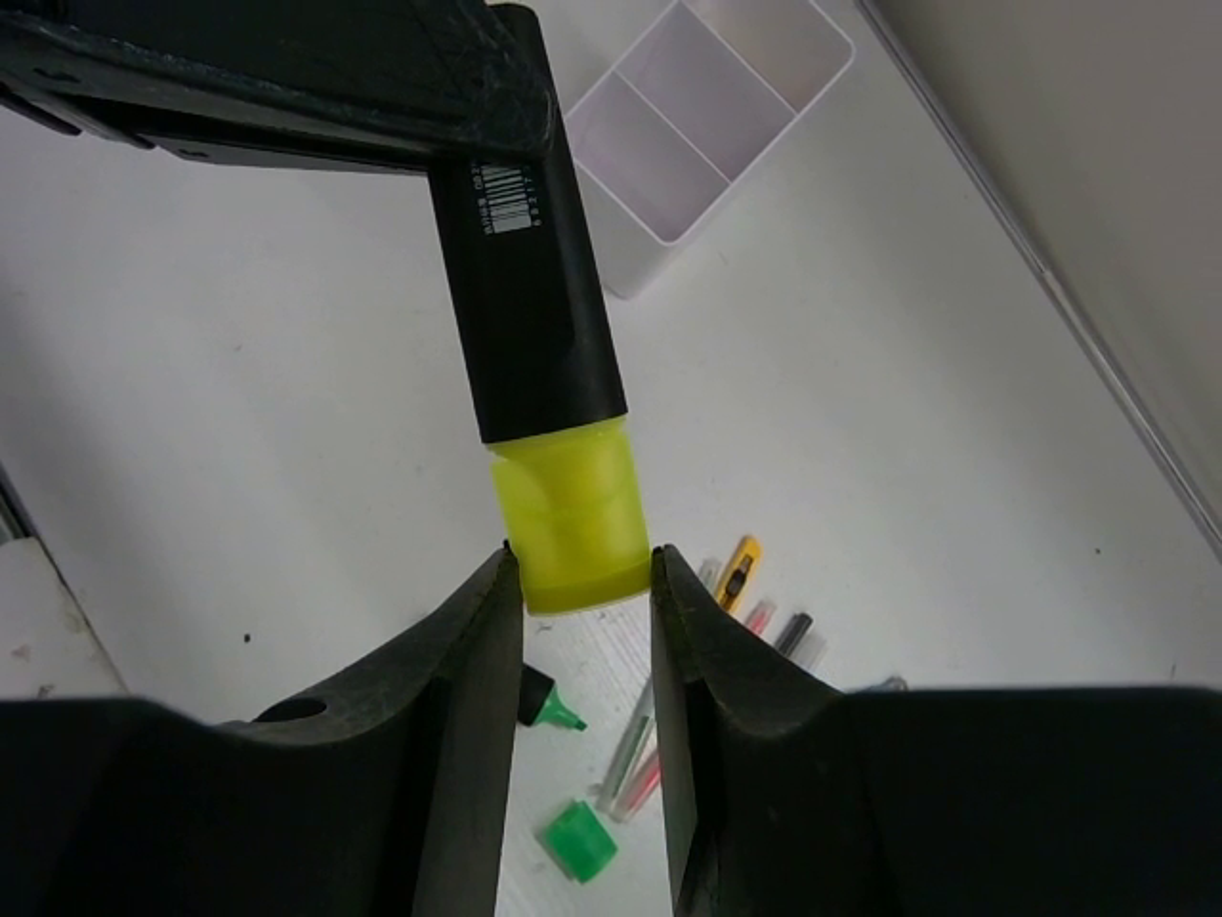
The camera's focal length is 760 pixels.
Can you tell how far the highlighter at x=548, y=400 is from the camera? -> About 13.2 cm.
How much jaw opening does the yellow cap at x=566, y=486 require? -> About 2.5 cm.
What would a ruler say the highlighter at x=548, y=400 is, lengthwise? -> About 7.9 cm.
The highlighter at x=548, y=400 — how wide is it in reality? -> About 2.6 cm.
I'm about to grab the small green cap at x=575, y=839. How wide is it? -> About 3.2 cm.
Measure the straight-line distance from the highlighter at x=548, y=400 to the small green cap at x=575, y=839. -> About 31.9 cm.
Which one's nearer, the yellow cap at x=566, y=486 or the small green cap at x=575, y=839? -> The yellow cap.
